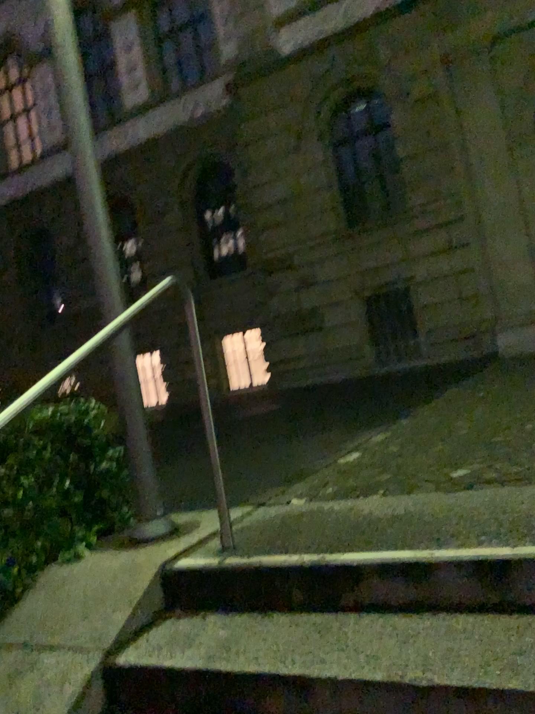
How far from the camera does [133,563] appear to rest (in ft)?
6.84

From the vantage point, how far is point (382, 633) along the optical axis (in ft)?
5.06

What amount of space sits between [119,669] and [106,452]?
118 cm

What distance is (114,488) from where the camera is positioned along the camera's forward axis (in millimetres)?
2748

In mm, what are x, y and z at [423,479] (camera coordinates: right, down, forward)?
(651, 540, 2457)

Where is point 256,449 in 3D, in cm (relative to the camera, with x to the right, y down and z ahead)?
(-7, 70, 418)

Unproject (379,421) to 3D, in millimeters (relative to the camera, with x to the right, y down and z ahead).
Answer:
(855, 545, 4500)

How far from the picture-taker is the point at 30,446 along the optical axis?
247 cm

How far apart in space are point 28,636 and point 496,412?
2.78 metres

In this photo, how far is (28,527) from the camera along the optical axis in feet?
7.62

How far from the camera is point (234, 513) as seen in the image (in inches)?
93.7

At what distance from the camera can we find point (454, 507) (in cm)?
199

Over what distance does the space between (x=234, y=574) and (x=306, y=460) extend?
1567mm

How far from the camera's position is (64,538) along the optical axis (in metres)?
2.43

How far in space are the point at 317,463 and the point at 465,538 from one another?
5.36ft

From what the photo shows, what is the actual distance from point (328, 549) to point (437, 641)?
459 mm

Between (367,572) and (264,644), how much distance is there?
36 centimetres

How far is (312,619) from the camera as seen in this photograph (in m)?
1.69
